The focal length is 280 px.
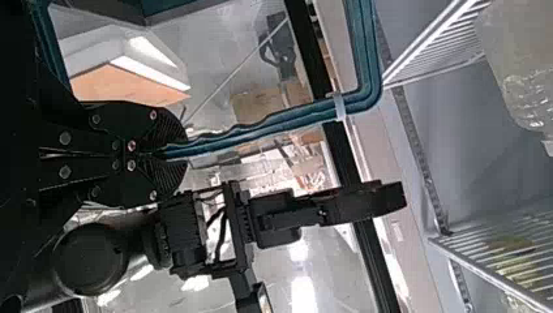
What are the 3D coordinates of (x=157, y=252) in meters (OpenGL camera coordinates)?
(-0.136, -0.111, -0.320)

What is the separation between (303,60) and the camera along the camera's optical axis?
1.768 ft

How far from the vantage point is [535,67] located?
24.1cm

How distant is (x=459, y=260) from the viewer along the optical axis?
38.3 cm

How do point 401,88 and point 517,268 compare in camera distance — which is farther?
point 401,88

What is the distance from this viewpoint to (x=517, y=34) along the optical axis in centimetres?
24.7

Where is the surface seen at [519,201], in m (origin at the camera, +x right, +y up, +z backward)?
(0.427, -0.081, -0.492)

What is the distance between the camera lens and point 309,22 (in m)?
0.543

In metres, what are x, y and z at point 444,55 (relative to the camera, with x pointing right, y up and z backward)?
(0.242, 0.145, -0.406)

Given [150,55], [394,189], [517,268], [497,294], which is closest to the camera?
[394,189]

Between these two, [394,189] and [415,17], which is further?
[415,17]

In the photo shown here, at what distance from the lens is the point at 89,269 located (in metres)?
0.289

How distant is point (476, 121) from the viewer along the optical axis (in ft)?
1.652

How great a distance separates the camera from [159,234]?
12.64 inches

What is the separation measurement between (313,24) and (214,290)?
559mm

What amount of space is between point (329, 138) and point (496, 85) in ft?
1.029

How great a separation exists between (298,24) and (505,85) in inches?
15.27

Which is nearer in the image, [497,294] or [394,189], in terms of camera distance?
[394,189]

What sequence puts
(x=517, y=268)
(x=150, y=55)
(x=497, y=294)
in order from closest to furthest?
(x=517, y=268) → (x=497, y=294) → (x=150, y=55)

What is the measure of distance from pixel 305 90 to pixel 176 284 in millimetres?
462

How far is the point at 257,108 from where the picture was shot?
0.582m

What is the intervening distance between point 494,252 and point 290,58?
1.535 ft

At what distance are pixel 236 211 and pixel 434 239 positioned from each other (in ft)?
1.191
